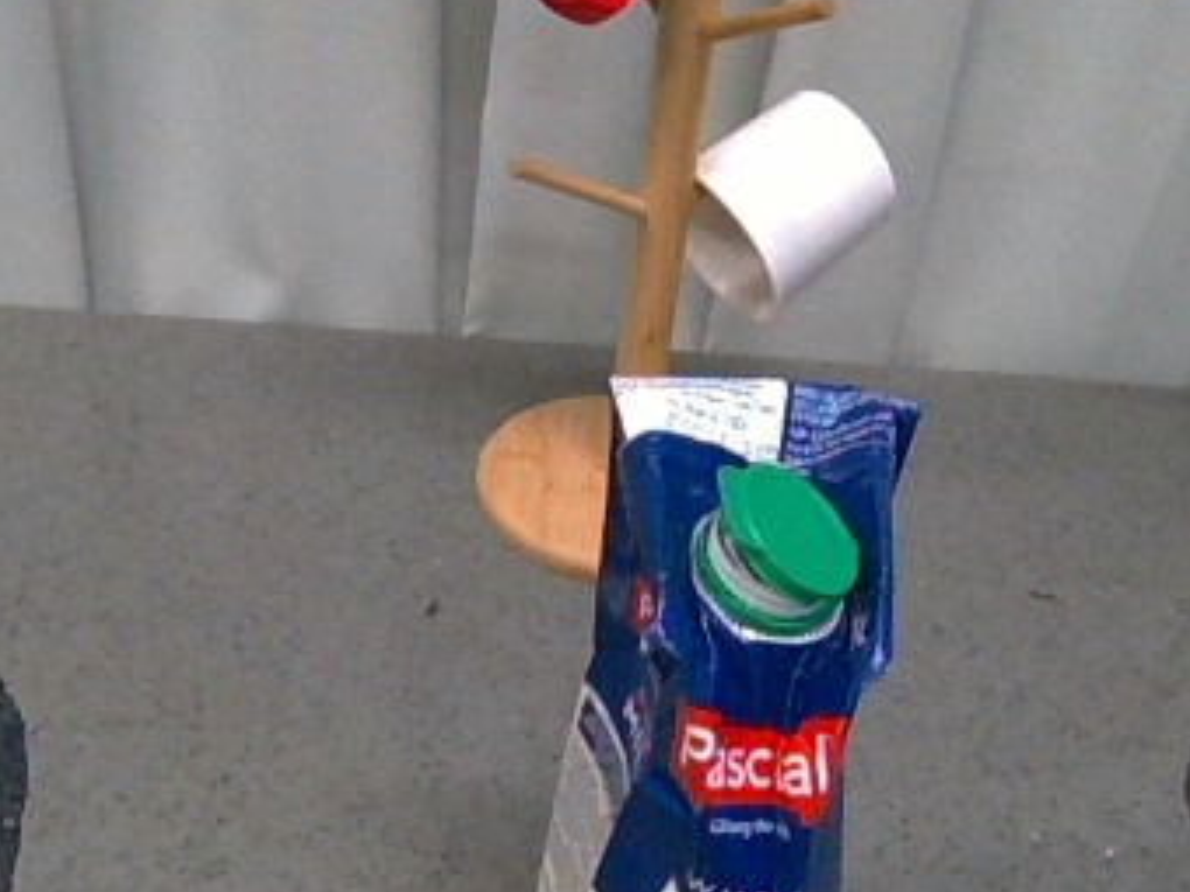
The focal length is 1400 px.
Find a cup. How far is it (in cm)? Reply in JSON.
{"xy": [799, 183], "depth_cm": 52.6}
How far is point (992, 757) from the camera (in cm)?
49.6
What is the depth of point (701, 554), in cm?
27.3
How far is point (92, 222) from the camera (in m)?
0.721
